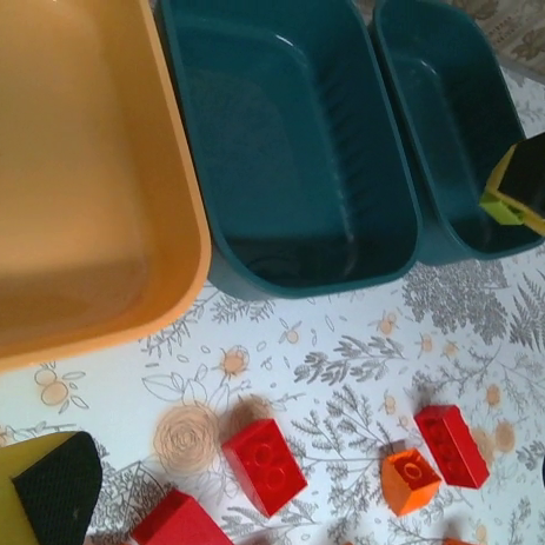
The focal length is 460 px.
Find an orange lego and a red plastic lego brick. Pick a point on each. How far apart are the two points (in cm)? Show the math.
Orange lego: at (410, 483), depth ~ 32.1 cm
Red plastic lego brick: at (444, 430), depth ~ 35.1 cm
Difference in the image plane ~ 4.3 cm
Depth difference = 35.1 - 32.1 = 3.0 cm
Straight-line distance = sqrt(difference in the image plane**2 + depth difference**2) = sqrt(4.3**2 + 3.0**2) = 5.2 cm
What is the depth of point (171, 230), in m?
0.264
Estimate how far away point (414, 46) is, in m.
0.462
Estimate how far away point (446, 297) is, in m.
0.427
